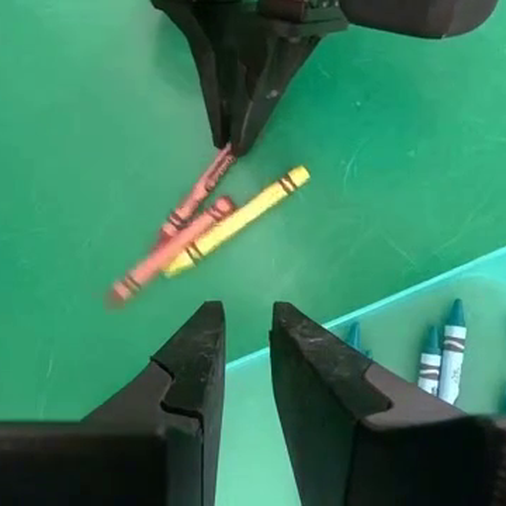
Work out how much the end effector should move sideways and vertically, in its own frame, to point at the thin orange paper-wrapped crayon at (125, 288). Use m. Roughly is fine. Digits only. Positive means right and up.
-0.06, -0.06
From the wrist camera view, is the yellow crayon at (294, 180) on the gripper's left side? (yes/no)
no
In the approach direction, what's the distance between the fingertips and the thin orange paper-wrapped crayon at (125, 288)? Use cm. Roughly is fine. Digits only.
14
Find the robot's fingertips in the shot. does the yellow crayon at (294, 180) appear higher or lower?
higher
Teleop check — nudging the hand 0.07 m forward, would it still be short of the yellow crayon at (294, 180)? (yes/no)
yes
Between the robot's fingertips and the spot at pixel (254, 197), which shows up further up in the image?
the spot at pixel (254, 197)
